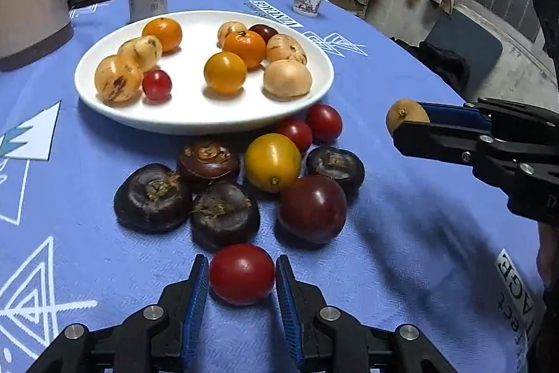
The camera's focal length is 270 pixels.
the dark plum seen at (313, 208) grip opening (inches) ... 1.6
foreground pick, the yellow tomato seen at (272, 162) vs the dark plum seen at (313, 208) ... dark plum
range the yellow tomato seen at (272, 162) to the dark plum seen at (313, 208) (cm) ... 3.9
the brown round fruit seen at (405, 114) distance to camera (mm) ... 117
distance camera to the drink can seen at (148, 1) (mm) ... 321
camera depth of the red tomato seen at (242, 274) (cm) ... 11.9
